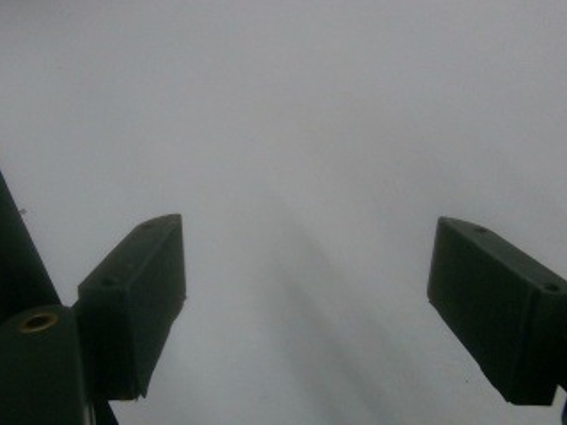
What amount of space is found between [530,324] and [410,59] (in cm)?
19.9

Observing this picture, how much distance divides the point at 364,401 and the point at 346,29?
21.1 centimetres

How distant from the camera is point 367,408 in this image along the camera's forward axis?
0.497ft

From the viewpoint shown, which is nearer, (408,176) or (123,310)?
(123,310)

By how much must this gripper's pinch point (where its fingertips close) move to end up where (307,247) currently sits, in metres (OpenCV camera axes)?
(0.006, 0.010, 0.069)

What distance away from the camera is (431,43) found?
23.6cm

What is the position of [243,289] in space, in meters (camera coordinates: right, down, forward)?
(-0.018, 0.035, 0.173)

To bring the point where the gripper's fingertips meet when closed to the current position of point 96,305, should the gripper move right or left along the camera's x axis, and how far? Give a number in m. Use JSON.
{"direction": "left", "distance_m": 0.038}

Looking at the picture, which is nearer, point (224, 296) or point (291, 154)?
point (224, 296)

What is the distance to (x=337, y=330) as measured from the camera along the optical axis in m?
0.165

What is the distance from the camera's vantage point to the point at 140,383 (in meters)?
0.070

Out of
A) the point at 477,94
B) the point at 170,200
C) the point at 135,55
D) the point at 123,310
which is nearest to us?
the point at 123,310

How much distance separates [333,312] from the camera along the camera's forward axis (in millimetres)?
168

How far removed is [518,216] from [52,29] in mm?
302

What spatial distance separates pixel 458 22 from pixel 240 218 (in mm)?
187

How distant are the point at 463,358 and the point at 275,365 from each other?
0.077m

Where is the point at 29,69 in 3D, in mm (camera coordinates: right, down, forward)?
(-160, -90, 236)

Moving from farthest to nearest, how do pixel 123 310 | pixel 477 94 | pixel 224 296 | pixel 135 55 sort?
pixel 135 55, pixel 477 94, pixel 224 296, pixel 123 310

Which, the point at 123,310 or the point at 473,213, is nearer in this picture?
the point at 123,310

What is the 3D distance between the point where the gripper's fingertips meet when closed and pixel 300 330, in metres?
0.068

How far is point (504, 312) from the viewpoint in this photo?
0.075m

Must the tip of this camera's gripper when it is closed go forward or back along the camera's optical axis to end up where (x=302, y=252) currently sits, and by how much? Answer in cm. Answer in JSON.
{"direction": "forward", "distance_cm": 6.7}

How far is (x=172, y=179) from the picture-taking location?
198mm

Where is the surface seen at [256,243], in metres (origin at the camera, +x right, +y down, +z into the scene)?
(-0.013, 0.015, 0.182)

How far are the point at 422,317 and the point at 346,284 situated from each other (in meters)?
0.035

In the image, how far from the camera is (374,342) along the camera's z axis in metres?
0.162

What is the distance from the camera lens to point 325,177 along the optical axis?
0.197m
